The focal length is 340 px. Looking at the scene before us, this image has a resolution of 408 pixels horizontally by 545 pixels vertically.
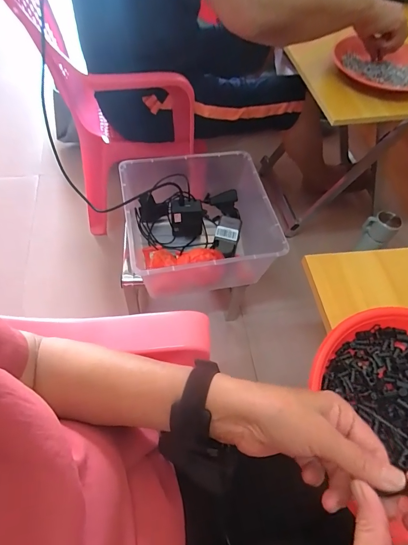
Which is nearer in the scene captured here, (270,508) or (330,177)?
(270,508)

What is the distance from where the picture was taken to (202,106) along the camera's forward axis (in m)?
0.793

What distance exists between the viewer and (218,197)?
868mm

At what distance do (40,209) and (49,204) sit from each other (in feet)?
0.199

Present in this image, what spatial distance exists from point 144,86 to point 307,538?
77.8 cm

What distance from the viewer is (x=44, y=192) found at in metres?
1.267

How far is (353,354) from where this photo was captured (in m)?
0.389

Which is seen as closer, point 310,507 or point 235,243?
point 310,507

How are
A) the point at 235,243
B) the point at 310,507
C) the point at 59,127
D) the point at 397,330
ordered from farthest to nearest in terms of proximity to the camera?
the point at 59,127
the point at 235,243
the point at 397,330
the point at 310,507

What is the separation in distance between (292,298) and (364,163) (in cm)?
43.1

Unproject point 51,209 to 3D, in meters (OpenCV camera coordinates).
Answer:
(-0.587, -0.245, 1.319)

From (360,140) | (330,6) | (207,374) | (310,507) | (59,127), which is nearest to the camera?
(207,374)

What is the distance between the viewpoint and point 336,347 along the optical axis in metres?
0.386

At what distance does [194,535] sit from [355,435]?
21.7 cm

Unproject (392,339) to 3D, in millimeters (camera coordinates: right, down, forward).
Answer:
(222, 78, 404)

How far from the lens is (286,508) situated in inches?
13.96

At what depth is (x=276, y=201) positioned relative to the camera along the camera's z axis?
1.341 meters

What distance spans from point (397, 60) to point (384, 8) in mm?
159

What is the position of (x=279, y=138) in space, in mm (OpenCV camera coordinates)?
(274, -488, 1245)

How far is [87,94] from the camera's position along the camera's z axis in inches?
33.34

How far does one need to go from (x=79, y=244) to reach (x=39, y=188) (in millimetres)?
248

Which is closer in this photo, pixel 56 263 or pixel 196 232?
pixel 196 232

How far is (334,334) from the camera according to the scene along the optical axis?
1.238 feet
